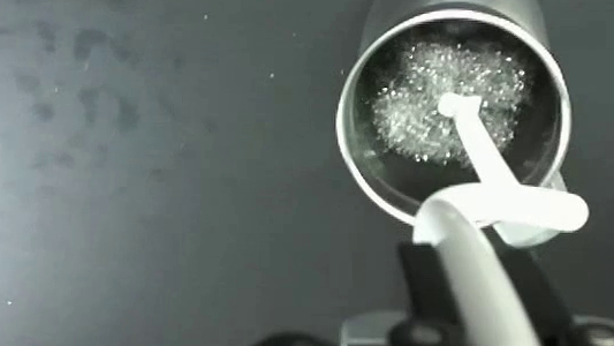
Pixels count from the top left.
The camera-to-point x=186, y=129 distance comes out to 581 millimetres.
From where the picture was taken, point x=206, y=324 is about 634 millimetres away.
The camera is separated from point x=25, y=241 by 635 millimetres.
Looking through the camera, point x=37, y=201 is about 621 millimetres away.
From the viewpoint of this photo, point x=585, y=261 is 567 millimetres away.
